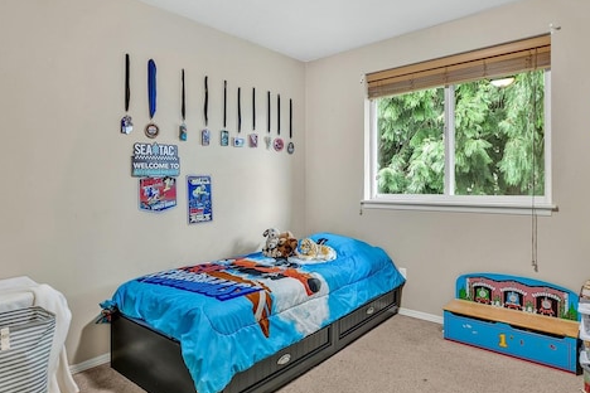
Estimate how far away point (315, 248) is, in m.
2.938
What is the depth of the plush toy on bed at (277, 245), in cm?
299.6
